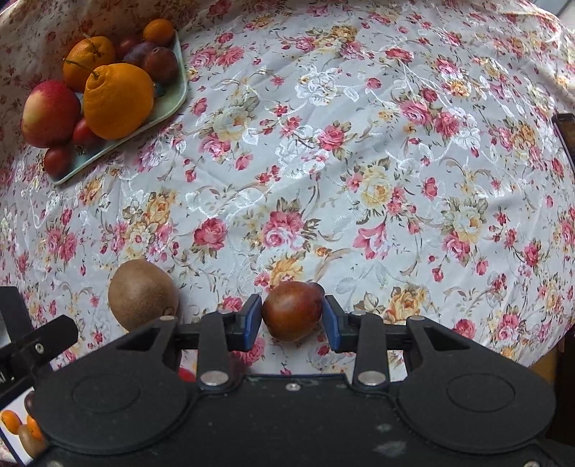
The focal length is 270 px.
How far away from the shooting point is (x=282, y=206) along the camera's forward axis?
0.185 metres

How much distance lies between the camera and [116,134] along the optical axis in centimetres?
17.9

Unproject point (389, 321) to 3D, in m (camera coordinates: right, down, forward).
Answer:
(0.066, 0.060, 0.174)

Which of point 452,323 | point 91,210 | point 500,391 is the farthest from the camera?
point 91,210

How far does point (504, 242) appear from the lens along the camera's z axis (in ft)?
0.580

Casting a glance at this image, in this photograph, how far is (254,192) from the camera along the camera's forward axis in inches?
7.39

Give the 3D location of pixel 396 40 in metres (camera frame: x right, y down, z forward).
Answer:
(0.105, -0.203, 0.210)

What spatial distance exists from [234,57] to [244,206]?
0.508ft

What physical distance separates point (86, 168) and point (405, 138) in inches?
11.62

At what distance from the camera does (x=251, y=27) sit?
8.59 inches

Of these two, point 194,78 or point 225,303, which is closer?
point 225,303

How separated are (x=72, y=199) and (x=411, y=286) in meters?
0.313

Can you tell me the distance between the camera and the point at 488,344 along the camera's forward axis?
0.168 m

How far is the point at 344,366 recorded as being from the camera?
0.561ft

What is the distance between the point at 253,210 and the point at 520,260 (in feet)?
0.759

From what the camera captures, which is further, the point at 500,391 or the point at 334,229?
the point at 334,229

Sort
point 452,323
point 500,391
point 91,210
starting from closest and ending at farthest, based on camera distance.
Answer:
point 500,391, point 452,323, point 91,210

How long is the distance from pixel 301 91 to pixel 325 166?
7.4cm

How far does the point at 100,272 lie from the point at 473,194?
1.049 ft

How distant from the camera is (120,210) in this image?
0.190 m

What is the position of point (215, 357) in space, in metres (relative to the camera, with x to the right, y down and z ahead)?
(-0.021, 0.032, 0.064)

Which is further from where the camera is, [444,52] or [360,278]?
[444,52]

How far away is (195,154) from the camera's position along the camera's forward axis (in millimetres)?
194
